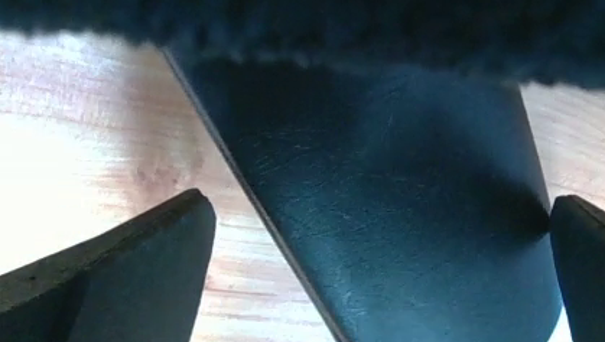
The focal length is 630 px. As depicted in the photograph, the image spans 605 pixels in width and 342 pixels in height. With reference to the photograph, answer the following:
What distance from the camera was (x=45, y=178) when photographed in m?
0.166

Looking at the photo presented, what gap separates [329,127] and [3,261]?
0.366ft

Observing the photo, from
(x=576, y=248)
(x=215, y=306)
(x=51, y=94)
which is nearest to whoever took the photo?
(x=576, y=248)

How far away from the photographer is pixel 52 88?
6.02 inches

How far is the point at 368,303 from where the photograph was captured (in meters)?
0.127

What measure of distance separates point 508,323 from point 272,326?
83 millimetres

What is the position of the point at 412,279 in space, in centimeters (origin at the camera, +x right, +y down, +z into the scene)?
(2.2, 2.2, 12.7)

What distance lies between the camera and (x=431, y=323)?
0.132 m

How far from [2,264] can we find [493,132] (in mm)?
136

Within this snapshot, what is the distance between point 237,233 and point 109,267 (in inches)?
3.15

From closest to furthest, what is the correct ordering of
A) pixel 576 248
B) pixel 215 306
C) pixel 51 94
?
pixel 576 248, pixel 51 94, pixel 215 306

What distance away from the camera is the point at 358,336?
13.0cm

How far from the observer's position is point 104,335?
0.099 meters

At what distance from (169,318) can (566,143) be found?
0.373ft

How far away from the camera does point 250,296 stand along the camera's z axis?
0.192 meters

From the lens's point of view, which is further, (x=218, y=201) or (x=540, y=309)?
(x=218, y=201)

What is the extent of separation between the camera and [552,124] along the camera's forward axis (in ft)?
0.540

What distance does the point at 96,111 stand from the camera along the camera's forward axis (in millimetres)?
157

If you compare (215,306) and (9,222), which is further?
(215,306)

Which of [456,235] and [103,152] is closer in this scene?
[456,235]

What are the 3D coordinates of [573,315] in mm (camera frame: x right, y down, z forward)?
(56, 30, 126)

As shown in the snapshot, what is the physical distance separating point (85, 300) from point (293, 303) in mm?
108

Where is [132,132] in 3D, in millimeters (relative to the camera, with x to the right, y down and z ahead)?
(-41, -10, 160)
